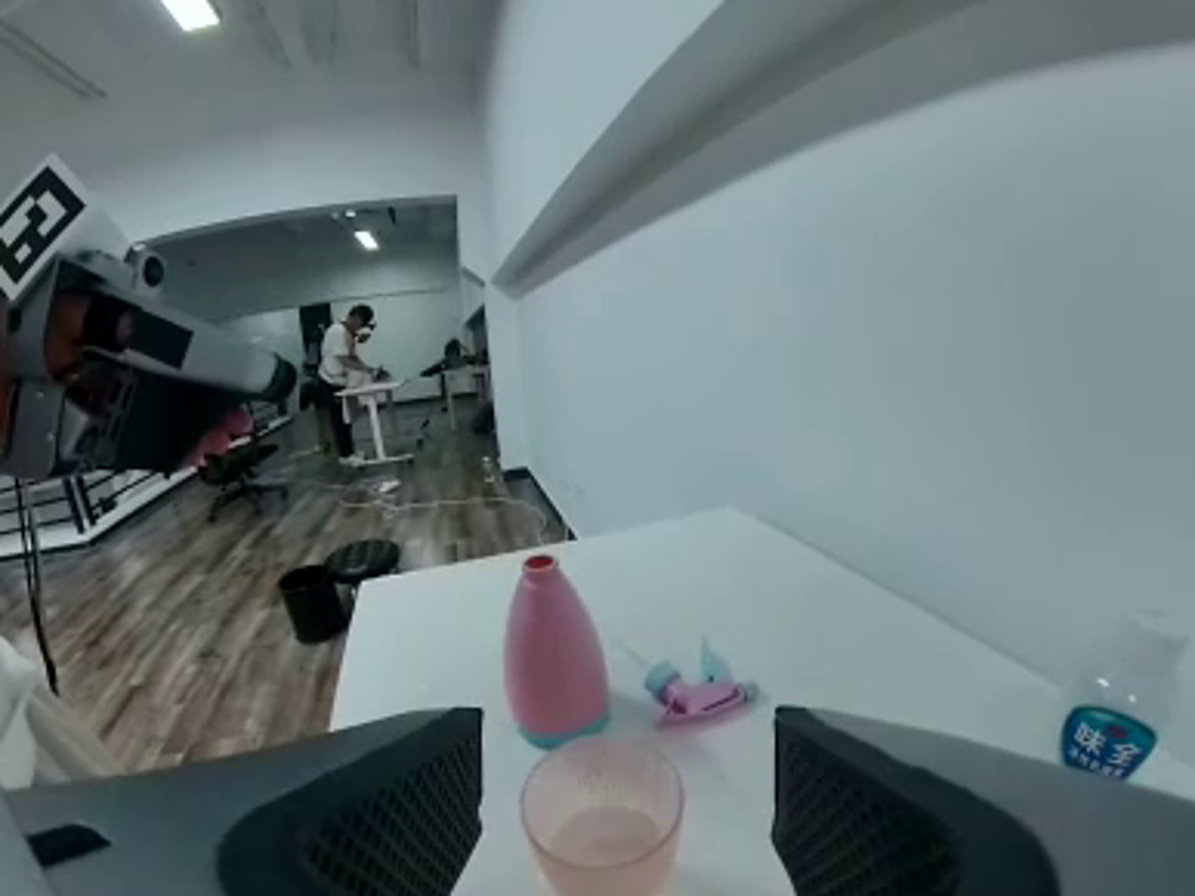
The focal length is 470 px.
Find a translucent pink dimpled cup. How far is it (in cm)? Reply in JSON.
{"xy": [603, 801], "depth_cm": 22.9}
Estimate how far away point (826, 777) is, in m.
0.07
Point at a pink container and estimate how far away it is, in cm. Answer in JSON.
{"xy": [554, 668], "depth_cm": 32.5}
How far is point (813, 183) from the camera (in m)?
0.56
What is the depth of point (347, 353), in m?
3.95
